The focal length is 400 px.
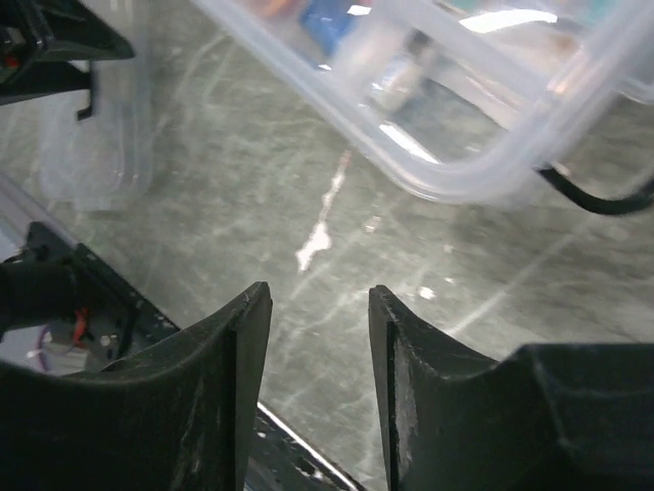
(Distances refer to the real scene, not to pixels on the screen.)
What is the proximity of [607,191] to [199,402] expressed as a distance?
8.00 inches

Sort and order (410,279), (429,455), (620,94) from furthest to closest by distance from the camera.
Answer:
(410,279) → (620,94) → (429,455)

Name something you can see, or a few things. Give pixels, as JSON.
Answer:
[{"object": "black wire latch", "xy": [601, 203]}]

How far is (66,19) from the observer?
0.872 ft

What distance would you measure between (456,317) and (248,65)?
9.08 inches

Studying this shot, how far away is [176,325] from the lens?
1.132ft

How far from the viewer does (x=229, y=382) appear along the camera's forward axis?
0.292 feet

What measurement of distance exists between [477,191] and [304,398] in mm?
223

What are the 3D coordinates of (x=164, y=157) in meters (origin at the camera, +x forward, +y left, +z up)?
(0.347, 0.148, 0.074)

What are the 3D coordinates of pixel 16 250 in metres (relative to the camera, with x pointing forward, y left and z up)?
(0.479, 0.383, -0.009)

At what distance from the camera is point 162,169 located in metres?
0.348

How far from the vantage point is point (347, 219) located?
26.0 cm

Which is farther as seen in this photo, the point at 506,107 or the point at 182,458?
the point at 506,107

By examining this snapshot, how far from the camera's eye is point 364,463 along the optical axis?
257 mm

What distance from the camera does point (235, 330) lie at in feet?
0.315

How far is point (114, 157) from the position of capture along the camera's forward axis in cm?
38.3

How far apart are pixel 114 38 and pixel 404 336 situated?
0.325m

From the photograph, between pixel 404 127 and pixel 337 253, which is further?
pixel 337 253
